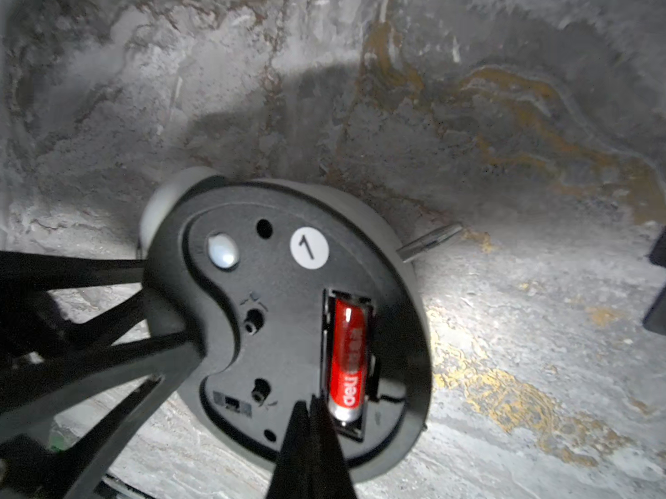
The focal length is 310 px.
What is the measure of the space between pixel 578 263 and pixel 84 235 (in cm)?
28.9

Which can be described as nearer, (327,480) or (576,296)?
(327,480)

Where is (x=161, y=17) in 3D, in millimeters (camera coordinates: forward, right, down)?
(145, -86, -108)

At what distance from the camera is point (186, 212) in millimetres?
108

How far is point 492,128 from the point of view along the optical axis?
118 millimetres

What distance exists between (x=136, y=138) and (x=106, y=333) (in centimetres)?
10.3

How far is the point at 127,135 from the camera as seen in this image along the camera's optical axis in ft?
0.566

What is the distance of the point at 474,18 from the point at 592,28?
0.035 meters

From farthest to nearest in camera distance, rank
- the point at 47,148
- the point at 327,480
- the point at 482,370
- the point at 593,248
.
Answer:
1. the point at 47,148
2. the point at 482,370
3. the point at 593,248
4. the point at 327,480

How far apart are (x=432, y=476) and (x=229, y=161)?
0.194m

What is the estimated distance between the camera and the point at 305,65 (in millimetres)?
131

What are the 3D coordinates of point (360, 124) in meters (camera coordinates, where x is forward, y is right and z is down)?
(0.131, 0.011, -0.050)

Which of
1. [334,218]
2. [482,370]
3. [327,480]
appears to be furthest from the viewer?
[482,370]

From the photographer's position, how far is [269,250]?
10.4 centimetres

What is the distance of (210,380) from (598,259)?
0.535ft

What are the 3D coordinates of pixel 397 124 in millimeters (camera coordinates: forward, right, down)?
(127, 26, -48)

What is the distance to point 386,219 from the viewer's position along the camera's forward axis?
0.458 ft

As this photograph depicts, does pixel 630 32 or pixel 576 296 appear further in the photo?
pixel 576 296

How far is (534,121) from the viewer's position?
0.113 metres

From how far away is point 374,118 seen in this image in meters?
0.129

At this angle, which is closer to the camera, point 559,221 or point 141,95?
point 559,221

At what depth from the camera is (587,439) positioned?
0.465ft

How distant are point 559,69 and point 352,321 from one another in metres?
0.105
